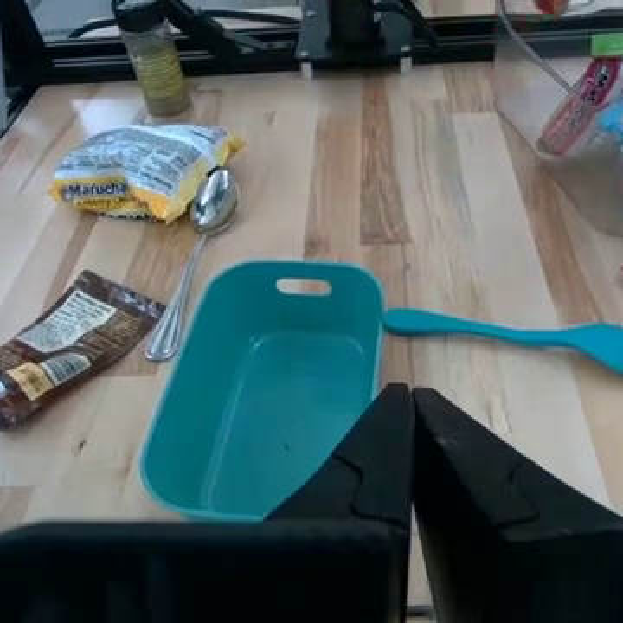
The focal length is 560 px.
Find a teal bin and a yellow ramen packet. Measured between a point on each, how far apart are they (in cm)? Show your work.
Teal bin: pixel (269, 395), depth ~ 34.2 cm
Yellow ramen packet: pixel (130, 175), depth ~ 43.7 cm
Offset in the image plane ~ 20.0 cm
Depth offset = 43.7 - 34.2 = 9.5 cm
Distance = sqrt(offset in the image plane**2 + depth offset**2) = sqrt(20.0**2 + 9.5**2) = 22.1 cm
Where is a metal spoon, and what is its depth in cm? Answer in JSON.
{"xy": [215, 199], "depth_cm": 44.7}
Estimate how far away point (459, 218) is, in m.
0.446
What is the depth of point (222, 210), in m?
0.445
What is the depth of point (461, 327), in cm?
36.6
